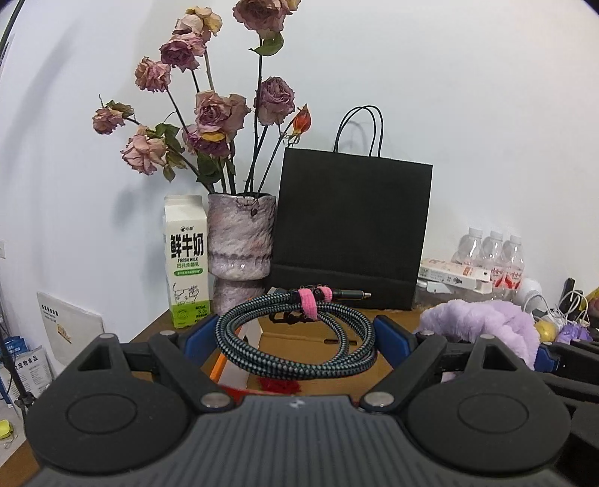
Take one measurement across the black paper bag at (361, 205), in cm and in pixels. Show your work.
Real size ~ 24.7 cm
Opposite edges: (279, 194), (427, 214)
Size in pixels = sqrt((427 - 279)**2 + (214 - 194)**2) = 149 px
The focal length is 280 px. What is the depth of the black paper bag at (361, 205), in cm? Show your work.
Depth = focal length * real size / size in pixels = 280 * 24.7 / 149 = 46.4 cm
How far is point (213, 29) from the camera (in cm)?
31.9
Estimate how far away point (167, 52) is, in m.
0.271
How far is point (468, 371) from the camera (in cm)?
6.6
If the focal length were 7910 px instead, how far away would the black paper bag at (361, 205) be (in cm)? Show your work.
Depth = focal length * real size / size in pixels = 7910 * 24.7 / 149 = 1311.3 cm
